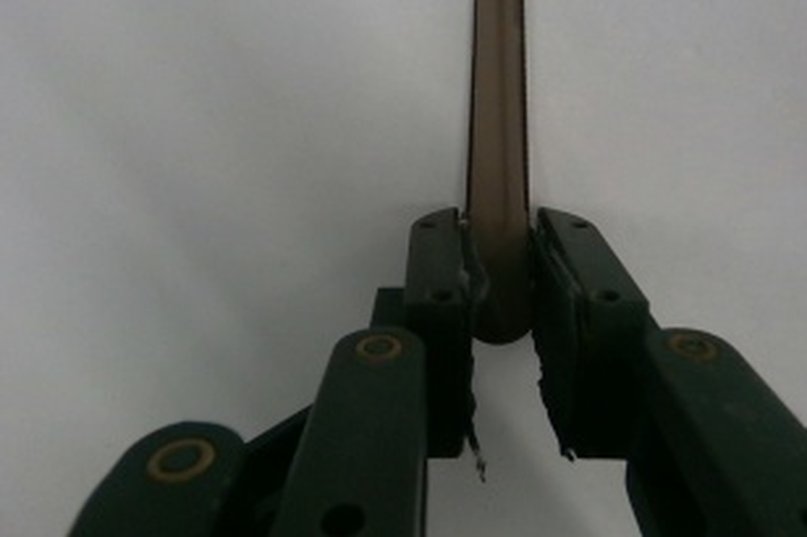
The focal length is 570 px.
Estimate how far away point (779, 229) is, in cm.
11.0
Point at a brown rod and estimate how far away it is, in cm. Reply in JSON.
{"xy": [499, 116], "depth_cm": 10.8}
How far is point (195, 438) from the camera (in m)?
0.058
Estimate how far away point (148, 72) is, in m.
0.110
